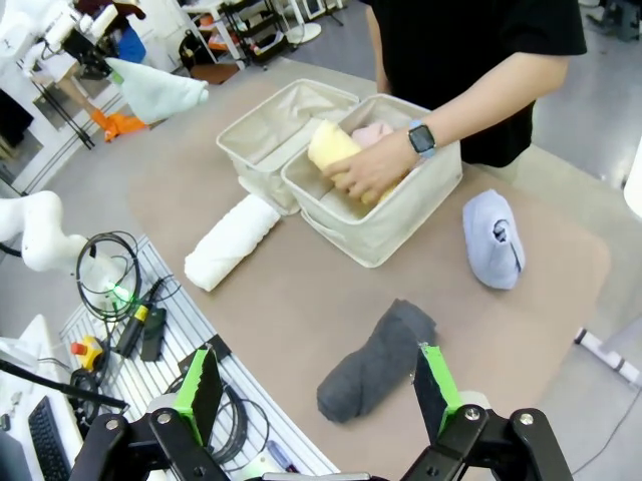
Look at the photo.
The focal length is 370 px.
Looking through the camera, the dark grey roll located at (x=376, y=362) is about 0.493 m away.
